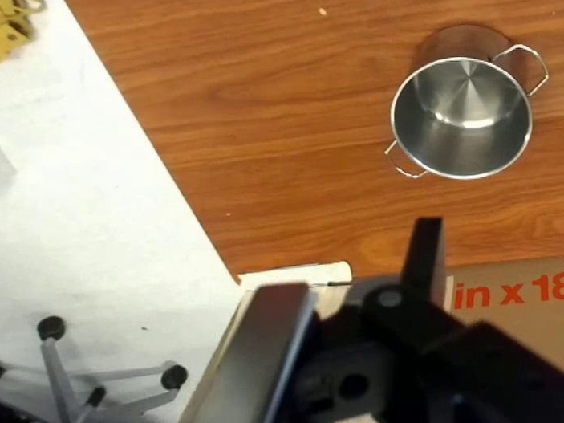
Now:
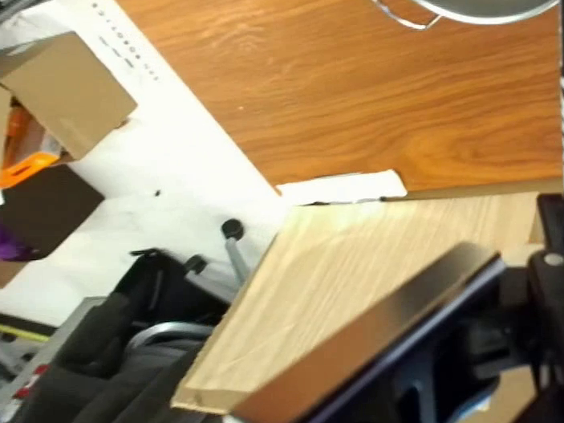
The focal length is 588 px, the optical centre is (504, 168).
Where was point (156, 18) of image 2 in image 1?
[180, 147]
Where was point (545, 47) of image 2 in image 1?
[471, 183]
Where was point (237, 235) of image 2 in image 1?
[57, 335]
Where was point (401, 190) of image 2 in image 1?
[347, 276]
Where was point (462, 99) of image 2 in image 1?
[410, 212]
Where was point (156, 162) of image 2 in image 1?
out of view
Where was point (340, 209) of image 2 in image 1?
hidden
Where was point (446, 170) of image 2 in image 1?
[388, 261]
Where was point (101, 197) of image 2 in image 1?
out of view
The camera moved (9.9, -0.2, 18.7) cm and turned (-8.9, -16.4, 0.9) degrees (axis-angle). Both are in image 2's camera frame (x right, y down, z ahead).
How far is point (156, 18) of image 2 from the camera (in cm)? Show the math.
Same point in image 1: (180, 147)
Lens distortion: small
Without the rotation = (180, 147) rotated by (8.9, 16.4, -0.9) degrees = (370, 64)
Disparity in x = 370 - 156 = 214 px
Pixels from centre = 370 - 504 = -134 px
Depth = (focal length * move right - pixels from centre * move ahead) / disparity = (588 * 9.9 - (-134) * 18.7) / 214 = (5821.2 - (-2505.8)) / 214 = 8327 / 214 = 38.9 cm
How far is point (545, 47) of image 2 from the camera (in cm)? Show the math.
Same point in image 1: (471, 183)
Lens distortion: small
Without the rotation = (471, 183) rotated by (8.9, 16.4, -0.9) degrees = (642, 89)
Disparity in x = 642 - 545 = 97 px
Pixels from centre = 642 - 504 = 138 px
Depth = (focal length * move right - pixels from centre * move ahead) / disparity = (588 * 9.9 - 138 * 18.7) / 97 = (5821.2 - 2580.6) / 97 = 3240.6 / 97 = 33.4 cm
